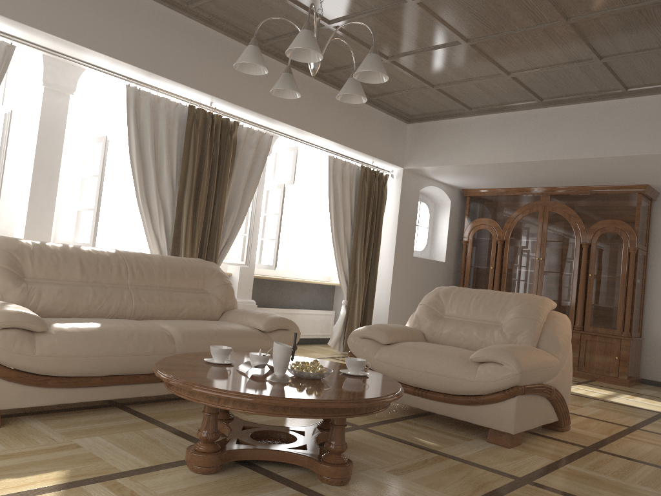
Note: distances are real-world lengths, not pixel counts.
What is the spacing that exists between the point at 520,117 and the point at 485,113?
0.40m

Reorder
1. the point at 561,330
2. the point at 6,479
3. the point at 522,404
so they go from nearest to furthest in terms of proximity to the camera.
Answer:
the point at 6,479, the point at 522,404, the point at 561,330

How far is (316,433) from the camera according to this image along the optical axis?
2.84 m

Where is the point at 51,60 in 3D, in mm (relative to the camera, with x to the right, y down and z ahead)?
(-2125, -1430, 4366)

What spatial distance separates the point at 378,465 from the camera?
2.71m

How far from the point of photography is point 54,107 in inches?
175

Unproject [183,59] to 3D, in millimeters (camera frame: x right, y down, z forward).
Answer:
(-1200, -1537, 4676)

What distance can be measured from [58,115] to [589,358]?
6.10 m

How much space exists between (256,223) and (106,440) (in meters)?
3.58

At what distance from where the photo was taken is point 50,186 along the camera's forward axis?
14.6 feet

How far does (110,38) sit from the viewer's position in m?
4.21

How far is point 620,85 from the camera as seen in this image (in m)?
5.22

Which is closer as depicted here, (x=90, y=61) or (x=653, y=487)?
(x=653, y=487)

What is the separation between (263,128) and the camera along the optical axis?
18.3 feet

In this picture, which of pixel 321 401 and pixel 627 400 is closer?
pixel 321 401

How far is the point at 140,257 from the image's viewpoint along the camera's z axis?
3.95 metres

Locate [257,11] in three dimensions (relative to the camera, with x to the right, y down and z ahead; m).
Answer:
(-0.58, -1.88, 4.55)

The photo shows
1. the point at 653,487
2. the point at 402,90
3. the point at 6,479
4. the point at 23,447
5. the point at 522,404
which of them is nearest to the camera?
the point at 6,479

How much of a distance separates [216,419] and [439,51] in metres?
3.79

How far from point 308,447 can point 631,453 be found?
2.12 metres

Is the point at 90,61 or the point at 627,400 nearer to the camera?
the point at 90,61

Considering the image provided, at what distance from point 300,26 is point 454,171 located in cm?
295

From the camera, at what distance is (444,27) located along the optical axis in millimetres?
4437
